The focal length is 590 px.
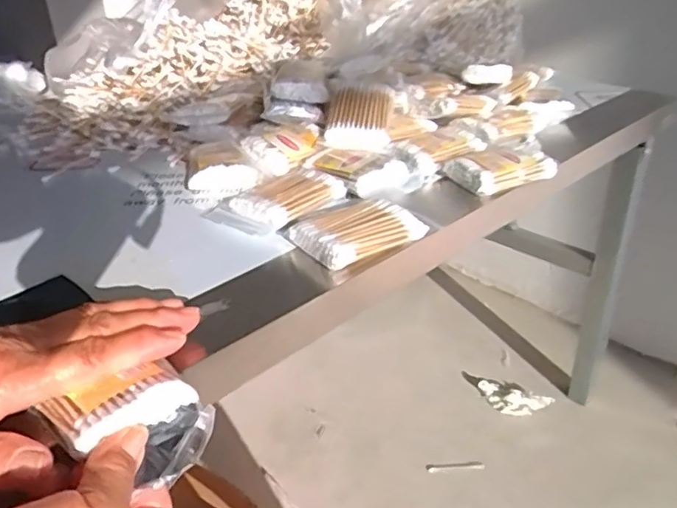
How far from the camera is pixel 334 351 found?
40.75 inches

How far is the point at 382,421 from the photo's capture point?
0.88 metres

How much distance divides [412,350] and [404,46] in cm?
52.6

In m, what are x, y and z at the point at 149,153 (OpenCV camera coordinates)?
(-0.188, -0.100, 0.585)

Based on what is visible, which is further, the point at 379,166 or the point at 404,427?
the point at 404,427

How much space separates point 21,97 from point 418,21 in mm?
521

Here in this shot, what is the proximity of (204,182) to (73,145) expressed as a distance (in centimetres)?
19.7

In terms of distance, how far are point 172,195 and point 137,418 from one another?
0.27 m

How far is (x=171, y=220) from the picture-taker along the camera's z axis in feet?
1.50

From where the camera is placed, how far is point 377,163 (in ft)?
1.57

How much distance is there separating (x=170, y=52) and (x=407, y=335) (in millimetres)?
616

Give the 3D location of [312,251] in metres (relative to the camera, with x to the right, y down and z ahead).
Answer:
(-0.017, -0.002, 0.394)

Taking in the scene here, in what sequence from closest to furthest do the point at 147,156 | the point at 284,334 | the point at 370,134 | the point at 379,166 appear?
the point at 284,334 < the point at 379,166 < the point at 370,134 < the point at 147,156

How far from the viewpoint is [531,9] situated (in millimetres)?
983

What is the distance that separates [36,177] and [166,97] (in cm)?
16.3

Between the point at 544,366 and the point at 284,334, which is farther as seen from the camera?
the point at 544,366

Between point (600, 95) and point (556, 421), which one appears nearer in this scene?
point (600, 95)

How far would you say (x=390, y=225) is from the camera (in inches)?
15.83

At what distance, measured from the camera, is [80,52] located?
2.657 ft

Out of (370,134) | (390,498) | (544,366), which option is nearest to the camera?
(370,134)

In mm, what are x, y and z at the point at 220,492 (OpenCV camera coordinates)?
(-124, 251, 620)

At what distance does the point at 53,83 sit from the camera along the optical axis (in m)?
0.81

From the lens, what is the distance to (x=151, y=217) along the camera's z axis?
1.522 ft
